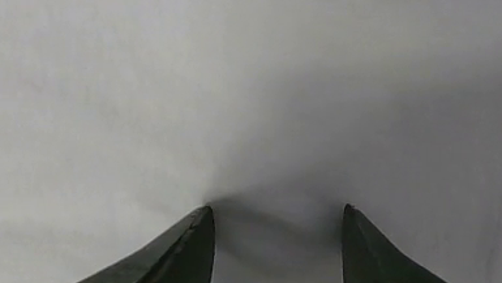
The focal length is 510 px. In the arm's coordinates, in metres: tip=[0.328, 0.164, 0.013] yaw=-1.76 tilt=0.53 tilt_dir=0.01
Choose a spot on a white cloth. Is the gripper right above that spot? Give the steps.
White cloth: pixel (118, 44)
Going straight down, the gripper lands at: (278, 217)
Gap right in the picture ≈ -0.042 m
Gap up in the picture ≈ 0.051 m
Picture right, in the arm's axes = (cos(yaw), sin(yaw)) = (cos(-1.76), sin(-1.76)) = (-0.188, -0.982)
Picture up, in the arm's axes = (-sin(yaw), cos(yaw)) = (0.982, -0.188)
Move = gap right × picture right + gap up × picture up = -0.042 × (-0.188, -0.982) + 0.051 × (0.982, -0.188) = (0.058, 0.032) m
Goal = tip + move = (0.328, 0.164) + (0.058, 0.032) = (0.386, 0.196) m
Distance to move = √(0.058² + 0.032²) = 0.066 m
Lined up (within 0.02 m)? 0.066 ≥ 0.02, so no
